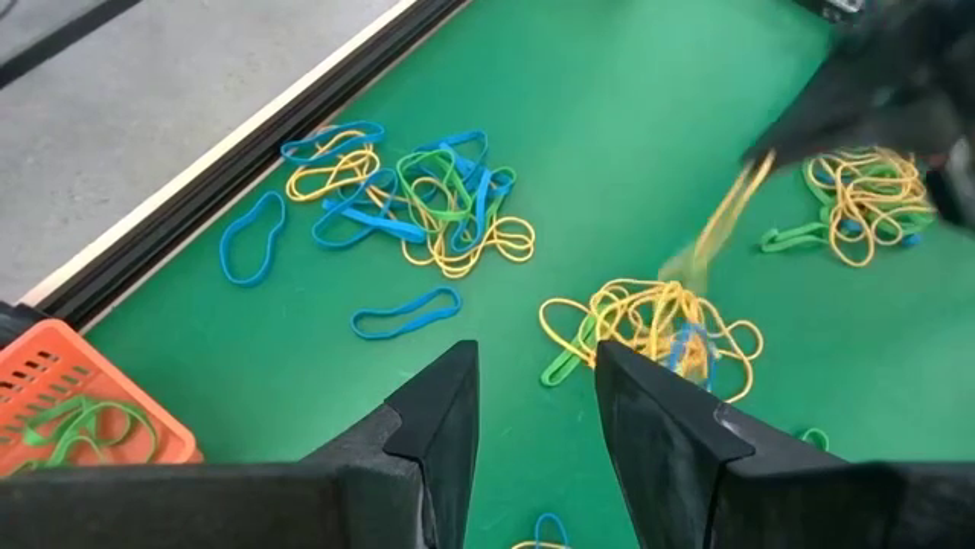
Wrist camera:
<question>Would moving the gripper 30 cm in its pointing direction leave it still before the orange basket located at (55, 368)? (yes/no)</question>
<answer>no</answer>
